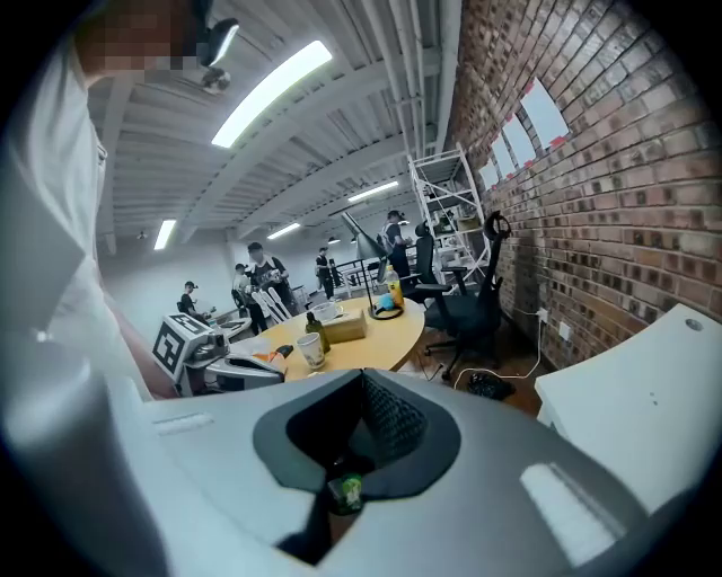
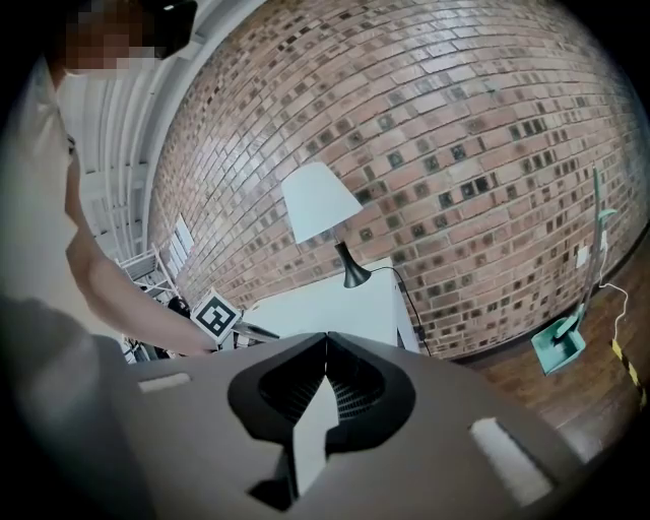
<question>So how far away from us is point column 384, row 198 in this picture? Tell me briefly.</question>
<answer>Roughly 0.47 m.</answer>
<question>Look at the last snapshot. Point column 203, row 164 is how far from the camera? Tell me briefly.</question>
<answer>Depth: 0.68 m.</answer>
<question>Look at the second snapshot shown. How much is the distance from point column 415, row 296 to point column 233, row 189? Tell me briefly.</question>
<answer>~0.97 m</answer>
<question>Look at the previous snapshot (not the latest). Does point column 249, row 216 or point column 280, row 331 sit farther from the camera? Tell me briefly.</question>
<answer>Point column 249, row 216 is deeper.</answer>
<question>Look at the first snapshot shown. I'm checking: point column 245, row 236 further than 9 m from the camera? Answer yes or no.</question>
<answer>No</answer>
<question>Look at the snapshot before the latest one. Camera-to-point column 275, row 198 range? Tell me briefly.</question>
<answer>It's roughly 3.68 m from the lens.</answer>
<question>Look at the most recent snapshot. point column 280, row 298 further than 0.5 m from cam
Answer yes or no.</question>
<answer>Yes</answer>
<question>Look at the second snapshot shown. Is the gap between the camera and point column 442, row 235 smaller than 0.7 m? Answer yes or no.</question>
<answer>Yes</answer>
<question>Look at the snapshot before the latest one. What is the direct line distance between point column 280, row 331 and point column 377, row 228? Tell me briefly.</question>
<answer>Straight line: 4.27 m.</answer>
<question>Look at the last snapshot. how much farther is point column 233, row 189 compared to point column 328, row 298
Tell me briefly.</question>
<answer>Something like 0.19 m.</answer>
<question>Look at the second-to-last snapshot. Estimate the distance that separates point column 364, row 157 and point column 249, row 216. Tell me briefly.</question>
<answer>Best guess: 3.50 m.</answer>
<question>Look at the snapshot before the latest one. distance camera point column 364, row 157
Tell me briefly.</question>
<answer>I'd say 2.83 m.</answer>
